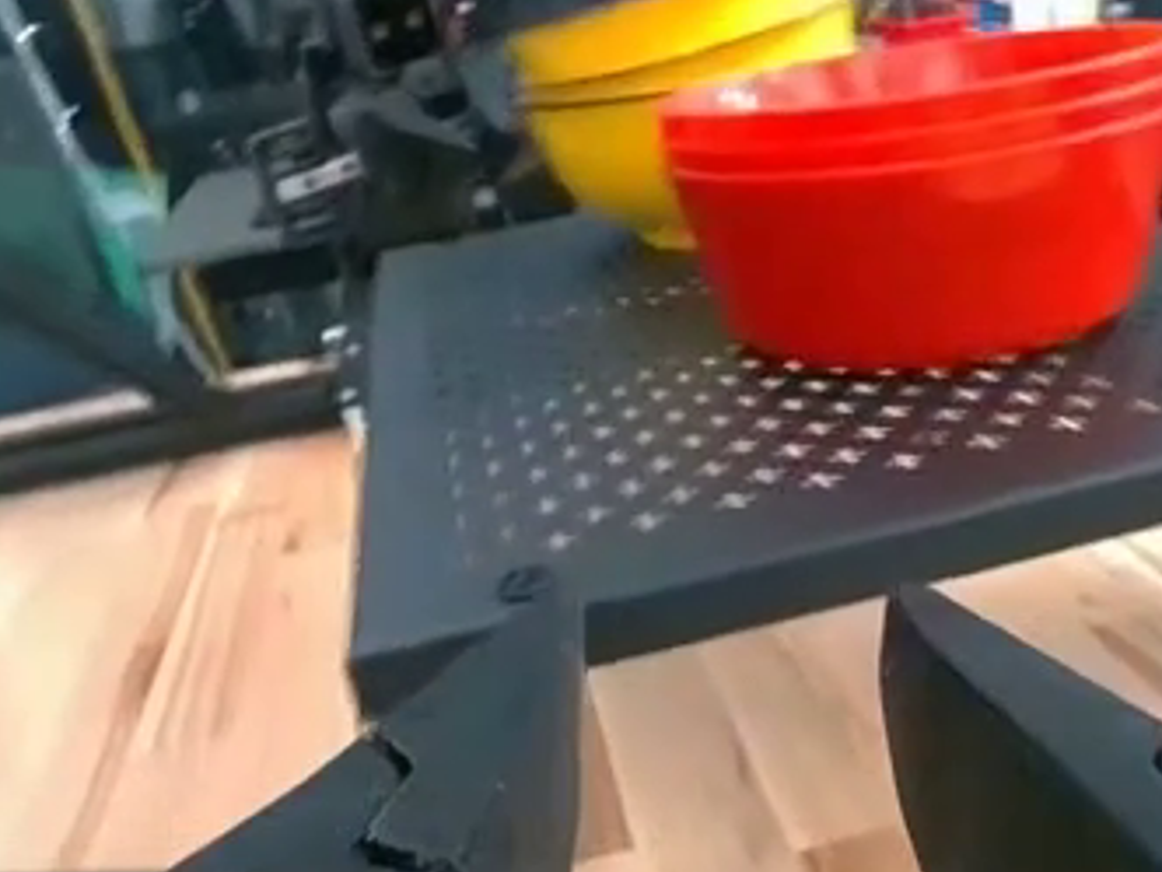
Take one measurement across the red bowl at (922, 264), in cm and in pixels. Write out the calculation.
True size ≈ 9.5 cm
Edge pixels: (712, 284), (1155, 219)
Apparent size = √((1155 − 712)² + (284 − 219)²) = 448 px
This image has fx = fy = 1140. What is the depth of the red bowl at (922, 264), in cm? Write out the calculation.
Distance = focal length × true size ÷ apparent size = 1140 × 9.5 ÷ 448 = 24.2 cm
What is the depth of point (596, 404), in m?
0.258
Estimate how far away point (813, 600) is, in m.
0.183
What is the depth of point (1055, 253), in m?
0.227
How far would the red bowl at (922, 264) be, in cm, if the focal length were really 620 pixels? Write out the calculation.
Distance = focal length × true size ÷ apparent size = 620 × 9.5 ÷ 448 = 13.1 cm
